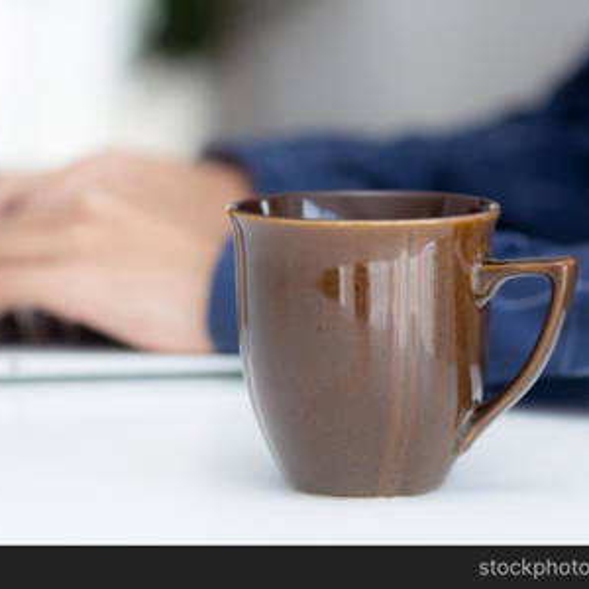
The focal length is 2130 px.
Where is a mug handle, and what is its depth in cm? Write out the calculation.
Location: (544, 340)
Edge pixels: (462, 452), (544, 258)
Apparent span = sqrt((544 - 462)**2 + (452 - 258)**2) = 211 px
Actual span ~ 7.0 cm
Depth = focal length * actual span / apparent span = 2130 * 7.0 / 211 = 70.7 cm
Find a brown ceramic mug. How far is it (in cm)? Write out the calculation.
Location: (375, 332)
Edge pixels: (368, 493), (379, 195)
Apparent span = sqrt((379 - 368)**2 + (493 - 195)**2) = 298 px
Actual span ~ 9.9 cm
Depth = focal length * actual span / apparent span = 2130 * 9.9 / 298 = 70.8 cm
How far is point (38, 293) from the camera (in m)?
0.909
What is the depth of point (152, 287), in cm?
90.8
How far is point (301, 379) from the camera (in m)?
0.708
